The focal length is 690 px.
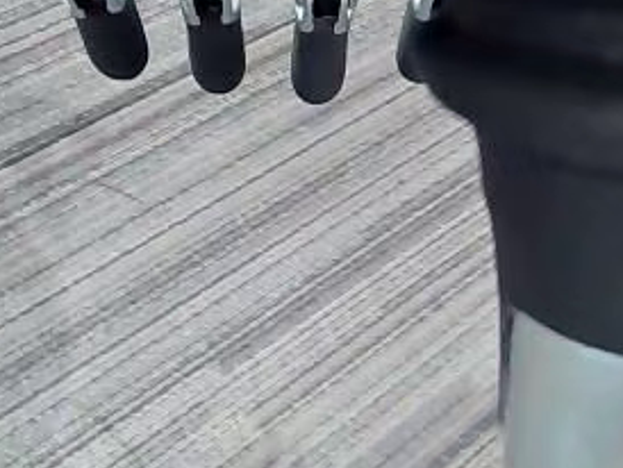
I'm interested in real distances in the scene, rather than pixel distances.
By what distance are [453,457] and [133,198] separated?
37.6cm

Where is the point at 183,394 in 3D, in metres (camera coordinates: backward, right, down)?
(-0.580, -0.110, 0.137)

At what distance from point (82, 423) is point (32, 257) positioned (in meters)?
0.14

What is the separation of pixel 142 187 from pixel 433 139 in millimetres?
305

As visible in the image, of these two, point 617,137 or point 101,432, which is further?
point 101,432

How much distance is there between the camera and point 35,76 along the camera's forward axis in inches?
24.34

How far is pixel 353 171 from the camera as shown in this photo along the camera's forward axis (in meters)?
0.68

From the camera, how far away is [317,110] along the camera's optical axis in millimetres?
693

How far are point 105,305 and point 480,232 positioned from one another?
37.7cm

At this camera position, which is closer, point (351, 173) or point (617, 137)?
point (617, 137)

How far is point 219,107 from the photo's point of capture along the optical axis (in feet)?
2.17

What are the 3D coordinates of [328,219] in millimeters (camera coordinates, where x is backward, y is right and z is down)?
(-661, 16, -14)

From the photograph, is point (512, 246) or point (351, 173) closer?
point (512, 246)

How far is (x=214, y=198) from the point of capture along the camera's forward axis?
2.080 ft

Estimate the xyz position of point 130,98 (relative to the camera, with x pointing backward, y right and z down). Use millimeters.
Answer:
(-638, -170, -126)

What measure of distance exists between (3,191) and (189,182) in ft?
0.52

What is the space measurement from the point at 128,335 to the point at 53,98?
0.23 metres

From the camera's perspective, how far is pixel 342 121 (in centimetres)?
69.7

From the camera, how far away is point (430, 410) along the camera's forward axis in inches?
25.11

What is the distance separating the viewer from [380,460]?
61.2 cm

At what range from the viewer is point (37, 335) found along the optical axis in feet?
1.84
